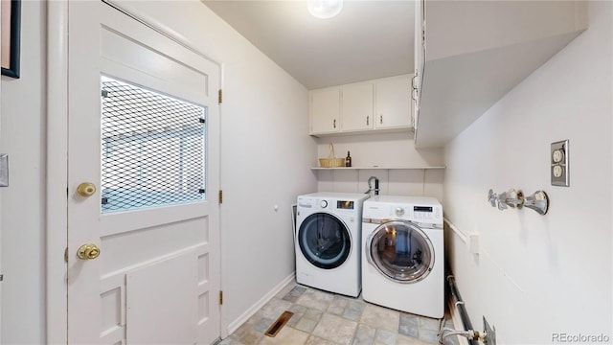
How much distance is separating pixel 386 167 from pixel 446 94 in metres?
2.00

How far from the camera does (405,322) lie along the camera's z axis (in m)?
1.85

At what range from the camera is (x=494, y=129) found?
3.53 feet

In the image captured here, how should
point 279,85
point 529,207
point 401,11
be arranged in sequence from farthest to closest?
point 279,85 → point 401,11 → point 529,207

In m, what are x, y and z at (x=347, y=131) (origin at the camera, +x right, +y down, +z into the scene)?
(0.51, -0.51, 2.88)

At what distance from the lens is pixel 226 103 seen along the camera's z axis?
1.72m

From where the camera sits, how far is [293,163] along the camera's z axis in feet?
8.74

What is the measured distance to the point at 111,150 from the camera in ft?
3.62

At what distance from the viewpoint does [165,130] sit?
4.38 feet

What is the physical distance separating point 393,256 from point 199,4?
2.47 m

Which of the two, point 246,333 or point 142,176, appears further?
point 246,333

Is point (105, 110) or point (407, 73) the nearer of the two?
point (105, 110)

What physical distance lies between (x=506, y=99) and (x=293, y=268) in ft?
7.86

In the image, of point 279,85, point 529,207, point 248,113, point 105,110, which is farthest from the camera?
point 279,85

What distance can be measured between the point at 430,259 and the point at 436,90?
1.57 metres

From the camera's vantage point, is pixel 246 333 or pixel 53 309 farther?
pixel 246 333

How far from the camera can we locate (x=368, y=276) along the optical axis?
2.11 meters

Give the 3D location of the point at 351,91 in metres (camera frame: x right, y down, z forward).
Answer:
(0.55, -1.00, 2.83)

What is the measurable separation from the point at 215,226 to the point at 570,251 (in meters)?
1.68

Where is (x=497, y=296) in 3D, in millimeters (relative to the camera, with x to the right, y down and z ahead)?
(858, 557, 1030)

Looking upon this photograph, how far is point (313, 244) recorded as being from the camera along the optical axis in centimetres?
244

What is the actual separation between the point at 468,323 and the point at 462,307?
0.18 meters

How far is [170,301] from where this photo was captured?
134cm
